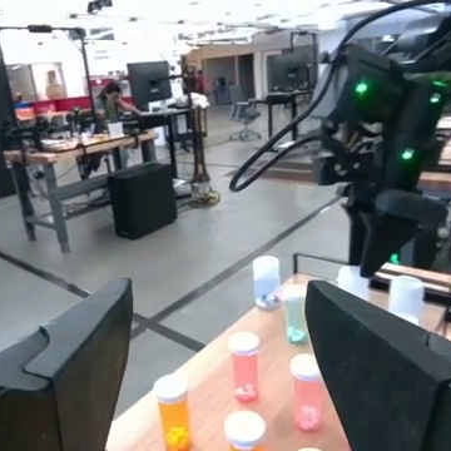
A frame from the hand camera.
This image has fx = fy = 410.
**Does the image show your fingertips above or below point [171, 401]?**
The fingertips appear above point [171, 401] in the image.

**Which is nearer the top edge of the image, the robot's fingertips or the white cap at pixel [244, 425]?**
The robot's fingertips are nearer the top of the image than the white cap at pixel [244, 425].

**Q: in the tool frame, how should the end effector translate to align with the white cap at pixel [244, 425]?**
Slide 1.0 inches right and 6.5 inches down.

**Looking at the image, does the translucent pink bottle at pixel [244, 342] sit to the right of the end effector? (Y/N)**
Y.

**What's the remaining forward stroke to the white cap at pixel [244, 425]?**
It's 4.6 inches.

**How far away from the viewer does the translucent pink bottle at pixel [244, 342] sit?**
The camera is 14.3 inches from the translucent pink bottle at pixel [244, 342].

